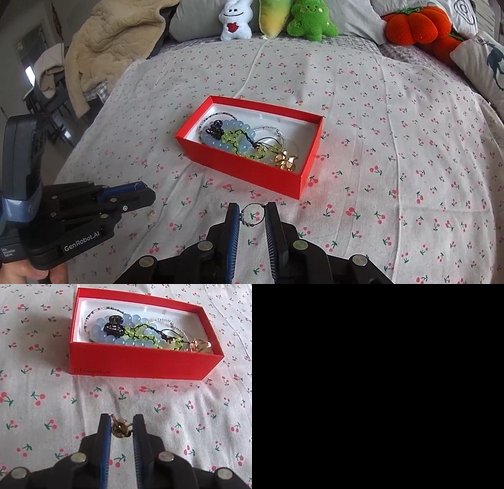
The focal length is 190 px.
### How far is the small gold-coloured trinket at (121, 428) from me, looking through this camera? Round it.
0.13 metres

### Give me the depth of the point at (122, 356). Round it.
0.19 metres

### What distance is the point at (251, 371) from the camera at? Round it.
0.28 metres

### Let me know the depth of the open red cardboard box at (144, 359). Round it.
0.20 metres

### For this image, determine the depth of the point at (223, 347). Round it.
0.30 metres

